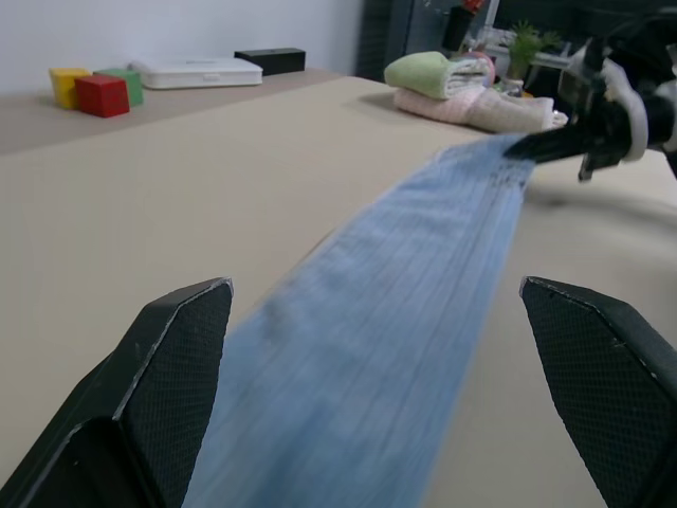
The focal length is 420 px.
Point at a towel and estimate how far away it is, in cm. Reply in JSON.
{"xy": [342, 375], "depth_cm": 19.1}
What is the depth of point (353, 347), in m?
0.206
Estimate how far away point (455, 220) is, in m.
0.322
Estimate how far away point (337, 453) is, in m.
0.159
